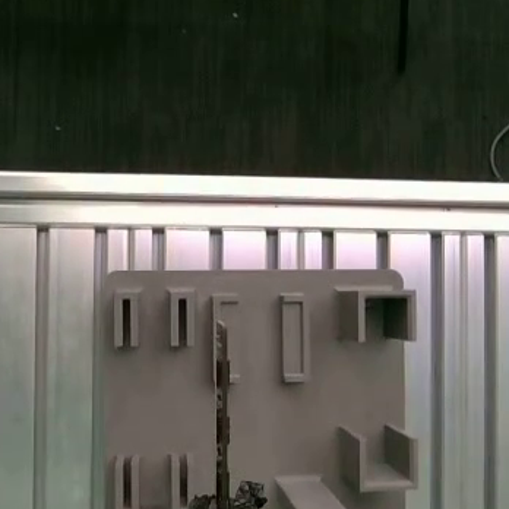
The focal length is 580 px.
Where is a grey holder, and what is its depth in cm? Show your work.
Location: (315, 335)
Endpoints: (106, 426), (402, 426)
Size in the image = 402 - 106 = 296 px
True size ~ 20.4 cm
Distance = focal length * true size / size in the image = 580 * 20.4 / 296 = 40.0 cm
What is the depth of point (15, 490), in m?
0.391
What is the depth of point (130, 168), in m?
1.197
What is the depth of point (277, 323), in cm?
39.7
